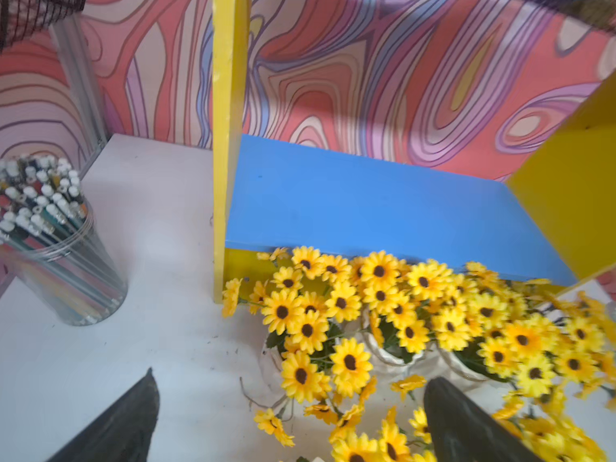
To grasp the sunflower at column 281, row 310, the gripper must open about 3.4 centimetres.
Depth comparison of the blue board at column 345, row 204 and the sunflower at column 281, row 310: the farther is the blue board.
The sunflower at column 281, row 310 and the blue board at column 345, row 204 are 18.4 centimetres apart.
